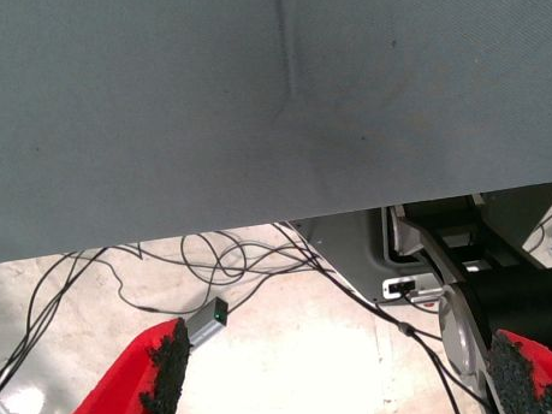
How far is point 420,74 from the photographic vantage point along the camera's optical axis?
216mm

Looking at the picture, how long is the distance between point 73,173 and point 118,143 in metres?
0.03

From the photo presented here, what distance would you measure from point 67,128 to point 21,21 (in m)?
0.05

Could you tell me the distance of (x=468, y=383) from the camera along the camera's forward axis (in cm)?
52.8

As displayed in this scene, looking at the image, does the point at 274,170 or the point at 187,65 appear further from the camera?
the point at 274,170

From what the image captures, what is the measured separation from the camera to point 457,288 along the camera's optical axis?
21.43 inches

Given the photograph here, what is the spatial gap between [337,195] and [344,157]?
2.3cm

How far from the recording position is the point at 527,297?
0.51 meters

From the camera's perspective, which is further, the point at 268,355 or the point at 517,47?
the point at 268,355

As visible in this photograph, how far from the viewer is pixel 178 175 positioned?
241 millimetres

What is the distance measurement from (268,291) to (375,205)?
1.22m

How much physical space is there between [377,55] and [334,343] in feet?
4.79

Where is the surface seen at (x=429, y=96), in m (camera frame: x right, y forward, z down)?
(0.074, 0.223, -0.052)

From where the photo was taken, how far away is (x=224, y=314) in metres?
1.44

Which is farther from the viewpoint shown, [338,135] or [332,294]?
[332,294]

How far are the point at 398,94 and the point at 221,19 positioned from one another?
8.7 cm

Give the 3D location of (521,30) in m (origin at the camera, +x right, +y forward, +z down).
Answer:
(0.110, 0.207, -0.079)

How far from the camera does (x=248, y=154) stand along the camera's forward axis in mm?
236

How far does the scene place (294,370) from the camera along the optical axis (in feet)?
5.34

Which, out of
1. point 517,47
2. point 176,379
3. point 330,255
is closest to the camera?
point 176,379

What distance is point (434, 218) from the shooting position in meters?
0.85

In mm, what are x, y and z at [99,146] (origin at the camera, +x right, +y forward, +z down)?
(-85, 232, -29)

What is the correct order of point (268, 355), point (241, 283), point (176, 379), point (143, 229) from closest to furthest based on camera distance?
1. point (176, 379)
2. point (143, 229)
3. point (241, 283)
4. point (268, 355)
